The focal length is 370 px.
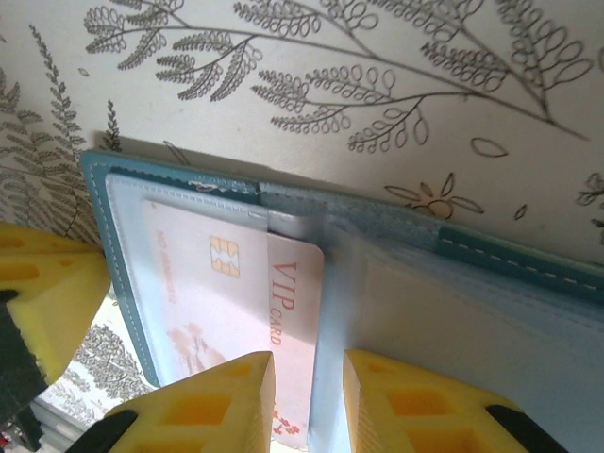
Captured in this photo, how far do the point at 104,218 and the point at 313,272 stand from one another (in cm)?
7.2

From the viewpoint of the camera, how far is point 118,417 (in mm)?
61

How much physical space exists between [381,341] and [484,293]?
27 mm

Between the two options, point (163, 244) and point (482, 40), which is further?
point (163, 244)

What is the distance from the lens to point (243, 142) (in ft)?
0.29

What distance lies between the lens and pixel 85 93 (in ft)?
0.33

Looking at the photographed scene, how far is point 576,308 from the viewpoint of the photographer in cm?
7.0

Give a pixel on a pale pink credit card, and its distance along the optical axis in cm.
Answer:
[226, 283], 10.5 cm

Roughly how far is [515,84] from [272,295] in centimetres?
7.2

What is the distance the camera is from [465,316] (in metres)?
0.08

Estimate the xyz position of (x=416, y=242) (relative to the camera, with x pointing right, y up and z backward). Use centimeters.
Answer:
(2.4, -0.3, -7.9)

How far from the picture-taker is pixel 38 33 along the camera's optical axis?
0.322 feet

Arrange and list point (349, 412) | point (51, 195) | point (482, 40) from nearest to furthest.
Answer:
point (482, 40) → point (349, 412) → point (51, 195)

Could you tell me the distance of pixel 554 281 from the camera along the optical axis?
7.1cm

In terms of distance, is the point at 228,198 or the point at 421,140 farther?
the point at 228,198

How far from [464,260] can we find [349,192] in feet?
0.09

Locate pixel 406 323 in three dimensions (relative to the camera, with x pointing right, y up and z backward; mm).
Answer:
(23, -22, -85)

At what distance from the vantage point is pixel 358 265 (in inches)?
3.34
